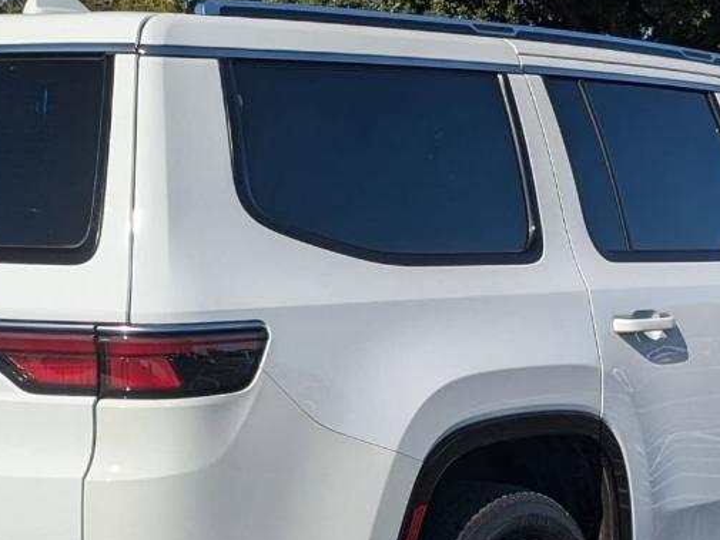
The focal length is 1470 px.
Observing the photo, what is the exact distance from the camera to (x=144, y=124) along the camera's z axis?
3.13 m

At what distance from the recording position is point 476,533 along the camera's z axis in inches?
139

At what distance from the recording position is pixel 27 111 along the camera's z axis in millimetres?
3312

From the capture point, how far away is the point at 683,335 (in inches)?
163

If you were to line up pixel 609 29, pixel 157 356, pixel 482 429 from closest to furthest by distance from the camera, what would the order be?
pixel 157 356
pixel 482 429
pixel 609 29

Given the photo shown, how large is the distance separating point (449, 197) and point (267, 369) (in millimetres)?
874

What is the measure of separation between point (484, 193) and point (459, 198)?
10cm

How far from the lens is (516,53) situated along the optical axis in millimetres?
4087

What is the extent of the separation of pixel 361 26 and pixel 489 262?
2.22 ft

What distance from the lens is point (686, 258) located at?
4.32 m

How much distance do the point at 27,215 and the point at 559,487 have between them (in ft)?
5.49

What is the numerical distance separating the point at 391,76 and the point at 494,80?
14.9 inches

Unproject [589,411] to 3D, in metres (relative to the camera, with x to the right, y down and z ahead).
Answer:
(0.60, 0.37, 3.81)

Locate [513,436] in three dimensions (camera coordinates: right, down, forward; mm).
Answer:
(381, 412, 3615)

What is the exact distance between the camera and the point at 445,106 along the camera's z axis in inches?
151

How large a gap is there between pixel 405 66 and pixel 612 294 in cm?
84

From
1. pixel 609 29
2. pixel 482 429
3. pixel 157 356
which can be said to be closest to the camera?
pixel 157 356

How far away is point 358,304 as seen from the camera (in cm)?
329

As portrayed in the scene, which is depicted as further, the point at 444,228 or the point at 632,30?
the point at 632,30

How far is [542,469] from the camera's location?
3972 mm

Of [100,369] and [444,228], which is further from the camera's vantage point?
[444,228]

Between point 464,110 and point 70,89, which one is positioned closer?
point 70,89

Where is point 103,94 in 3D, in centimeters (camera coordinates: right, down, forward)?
(-55, -38, 320)
